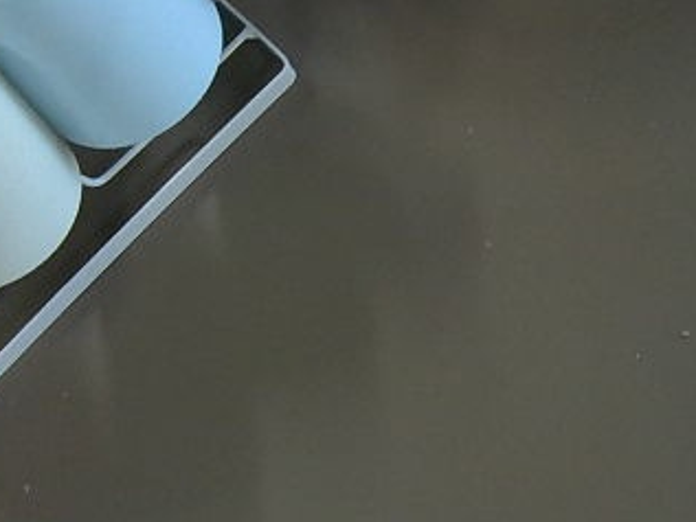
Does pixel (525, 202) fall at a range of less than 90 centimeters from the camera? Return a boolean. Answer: True
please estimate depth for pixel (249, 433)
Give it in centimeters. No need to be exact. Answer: 44 centimeters.
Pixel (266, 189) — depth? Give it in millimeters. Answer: 462 millimeters.
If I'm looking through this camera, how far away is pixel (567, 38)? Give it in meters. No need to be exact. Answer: 0.45 meters.
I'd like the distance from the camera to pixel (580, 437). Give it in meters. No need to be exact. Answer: 0.41 meters.
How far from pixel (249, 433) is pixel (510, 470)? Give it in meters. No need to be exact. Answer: 0.11 meters.
